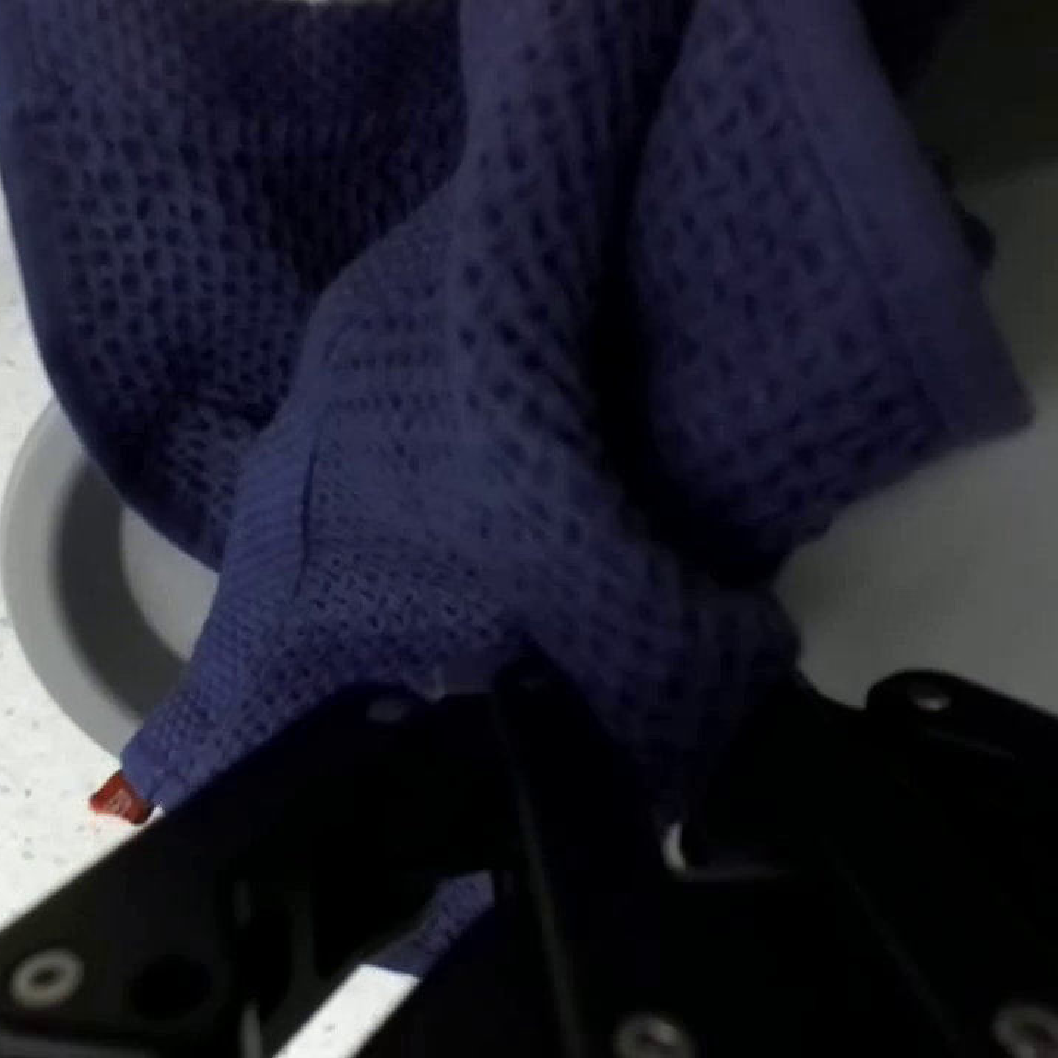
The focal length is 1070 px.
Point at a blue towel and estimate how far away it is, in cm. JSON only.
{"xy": [504, 281], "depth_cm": 11.5}
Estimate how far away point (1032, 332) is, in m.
0.206
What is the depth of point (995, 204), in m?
0.195
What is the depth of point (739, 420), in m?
0.122
